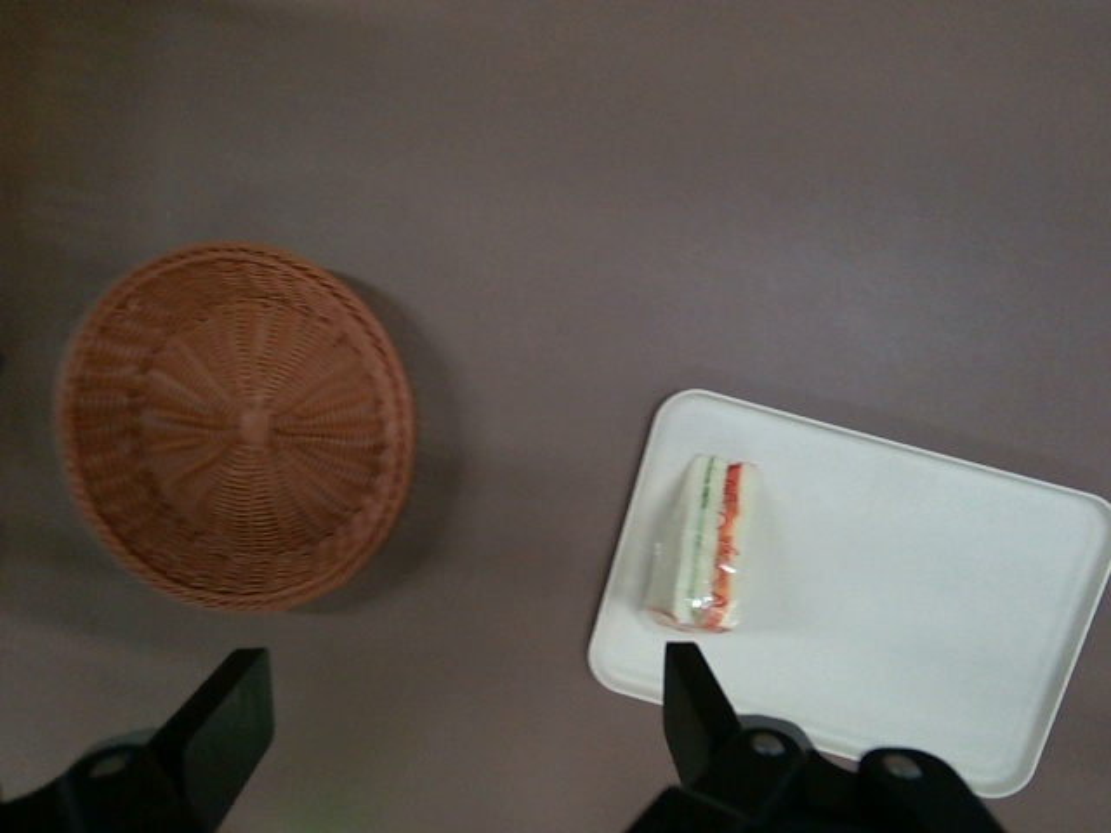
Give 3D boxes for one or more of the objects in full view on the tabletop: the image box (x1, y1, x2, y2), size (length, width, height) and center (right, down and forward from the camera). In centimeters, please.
1. brown wicker basket: [57, 243, 415, 611], [28.3, 28.1, 5.3], [-25.0, 1.1, 55.5] cm

